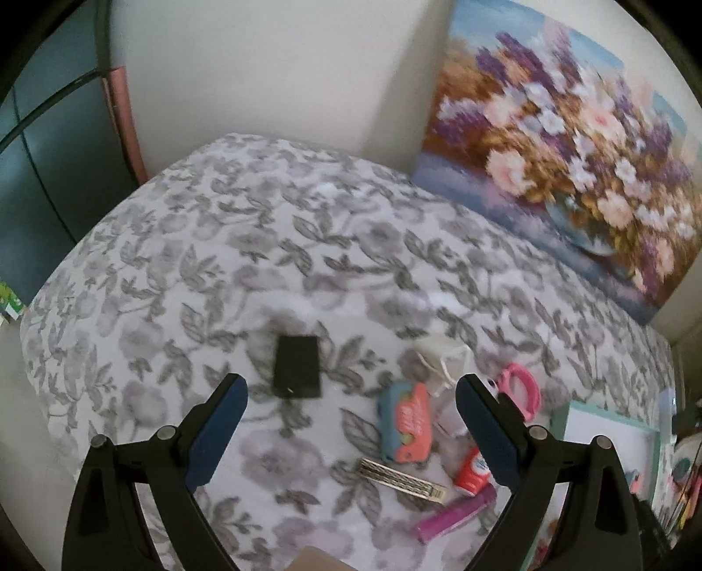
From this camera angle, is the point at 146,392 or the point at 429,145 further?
the point at 429,145

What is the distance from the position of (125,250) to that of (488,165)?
0.594 m

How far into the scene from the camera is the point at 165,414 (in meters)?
0.201

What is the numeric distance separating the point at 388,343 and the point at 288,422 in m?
0.124

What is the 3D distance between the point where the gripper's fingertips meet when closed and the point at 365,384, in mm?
119

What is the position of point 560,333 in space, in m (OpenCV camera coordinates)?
(0.289, 0.043, 0.285)

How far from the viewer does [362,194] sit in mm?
405

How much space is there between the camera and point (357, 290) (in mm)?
293

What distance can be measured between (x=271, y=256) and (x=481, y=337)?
26.6cm

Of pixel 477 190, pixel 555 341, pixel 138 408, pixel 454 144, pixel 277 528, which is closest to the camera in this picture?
pixel 277 528

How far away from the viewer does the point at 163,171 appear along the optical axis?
1.474 feet

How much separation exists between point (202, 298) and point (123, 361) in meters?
0.128

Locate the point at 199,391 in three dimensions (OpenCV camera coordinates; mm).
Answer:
(-144, 86, 220)

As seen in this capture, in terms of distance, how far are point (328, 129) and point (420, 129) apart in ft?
0.660

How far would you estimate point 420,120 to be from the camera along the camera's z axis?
40.4 centimetres

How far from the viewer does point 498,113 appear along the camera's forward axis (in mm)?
286

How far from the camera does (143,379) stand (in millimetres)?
216

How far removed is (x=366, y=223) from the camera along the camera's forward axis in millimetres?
365

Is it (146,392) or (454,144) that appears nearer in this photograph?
(146,392)

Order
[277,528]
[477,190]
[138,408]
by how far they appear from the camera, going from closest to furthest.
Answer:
[277,528] < [138,408] < [477,190]

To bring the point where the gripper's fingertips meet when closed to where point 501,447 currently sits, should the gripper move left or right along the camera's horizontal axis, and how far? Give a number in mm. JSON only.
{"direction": "right", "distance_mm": 49}

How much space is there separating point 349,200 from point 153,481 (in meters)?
0.407

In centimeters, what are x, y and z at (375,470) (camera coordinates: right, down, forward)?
(2.0, 13.2, 18.2)

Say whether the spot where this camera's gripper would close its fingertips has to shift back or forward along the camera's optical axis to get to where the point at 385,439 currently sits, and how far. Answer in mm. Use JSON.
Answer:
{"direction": "forward", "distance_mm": 73}

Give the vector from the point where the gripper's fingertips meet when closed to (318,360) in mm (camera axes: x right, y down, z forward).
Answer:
(-27, 15, 93)

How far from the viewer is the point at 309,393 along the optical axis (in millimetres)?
217
